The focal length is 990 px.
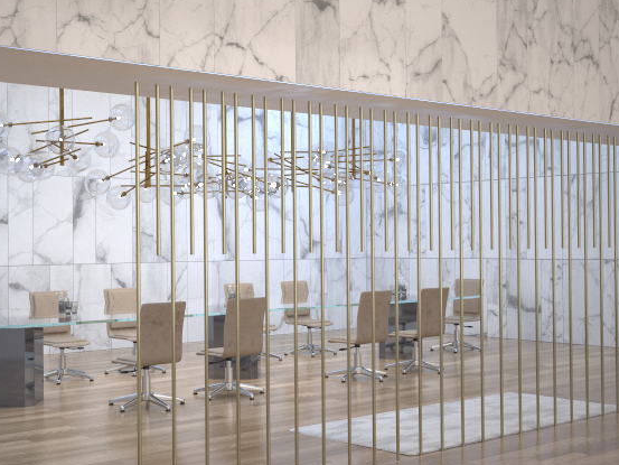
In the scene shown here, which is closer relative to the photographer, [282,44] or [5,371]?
[282,44]

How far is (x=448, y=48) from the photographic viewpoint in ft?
23.1

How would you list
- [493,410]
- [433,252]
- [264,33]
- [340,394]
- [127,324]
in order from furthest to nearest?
[433,252] → [127,324] → [340,394] → [493,410] → [264,33]

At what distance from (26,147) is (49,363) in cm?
303

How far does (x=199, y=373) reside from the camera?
1162cm

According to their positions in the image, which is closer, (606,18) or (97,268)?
(606,18)

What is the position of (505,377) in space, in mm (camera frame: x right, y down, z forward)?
(2197, 1627, 11356)

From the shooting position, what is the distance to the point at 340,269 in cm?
1756

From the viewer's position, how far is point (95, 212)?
46.5ft

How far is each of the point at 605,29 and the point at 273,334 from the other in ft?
30.3

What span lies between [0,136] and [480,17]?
5.02 metres

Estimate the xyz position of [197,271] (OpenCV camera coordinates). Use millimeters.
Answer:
(-1749, 612, 15412)

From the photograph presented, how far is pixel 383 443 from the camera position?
7.56 meters

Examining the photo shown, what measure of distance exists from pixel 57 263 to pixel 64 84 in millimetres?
8199

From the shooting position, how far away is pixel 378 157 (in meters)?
17.8

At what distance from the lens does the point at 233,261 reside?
15907mm

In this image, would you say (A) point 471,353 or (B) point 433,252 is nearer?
(A) point 471,353

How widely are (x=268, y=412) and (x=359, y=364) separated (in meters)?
5.09

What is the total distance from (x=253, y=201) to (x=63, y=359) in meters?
5.72

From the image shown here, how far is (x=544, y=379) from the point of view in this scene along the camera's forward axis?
440 inches

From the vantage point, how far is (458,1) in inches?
280

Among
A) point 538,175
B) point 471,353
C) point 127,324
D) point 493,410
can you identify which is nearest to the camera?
point 493,410

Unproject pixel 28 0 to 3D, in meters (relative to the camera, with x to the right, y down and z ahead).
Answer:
(-1.39, -1.14, 4.82)
